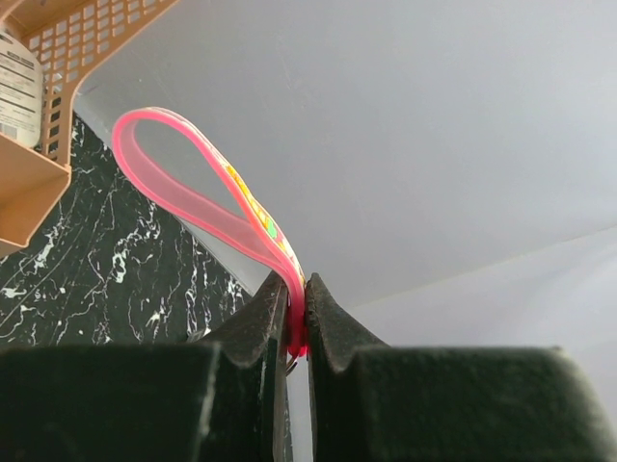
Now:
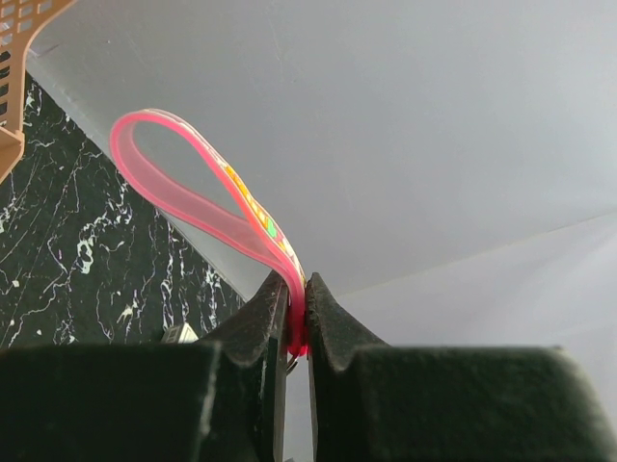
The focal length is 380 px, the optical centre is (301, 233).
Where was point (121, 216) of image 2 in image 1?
[151, 231]
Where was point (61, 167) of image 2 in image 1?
[99, 191]
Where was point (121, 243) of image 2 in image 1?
[150, 255]
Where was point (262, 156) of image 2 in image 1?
[277, 174]
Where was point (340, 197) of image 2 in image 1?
[353, 211]
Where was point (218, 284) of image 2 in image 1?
[239, 294]
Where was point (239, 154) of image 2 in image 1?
[256, 173]
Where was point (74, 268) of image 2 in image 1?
[110, 277]
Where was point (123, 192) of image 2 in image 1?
[153, 210]
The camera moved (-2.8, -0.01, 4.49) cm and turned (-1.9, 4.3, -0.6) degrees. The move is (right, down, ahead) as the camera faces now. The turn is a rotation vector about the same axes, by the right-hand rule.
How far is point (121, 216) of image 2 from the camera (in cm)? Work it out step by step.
Match in image 1: (151, 231)
Lens distortion: small
Without the rotation = (151, 231) rotated by (1.9, -4.3, 0.6) degrees = (117, 216)
Parallax in x = 117 - 121 = -4 px, too small to triangulate
Estimated depth ≈ 52.8 cm
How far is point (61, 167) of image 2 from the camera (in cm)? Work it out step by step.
Match in image 1: (99, 191)
Lens distortion: small
Without the rotation = (99, 191) rotated by (1.9, -4.3, 0.6) degrees = (60, 174)
Parallax in y = 174 - 167 = 7 px, too small to triangulate
Estimated depth ≈ 44.4 cm
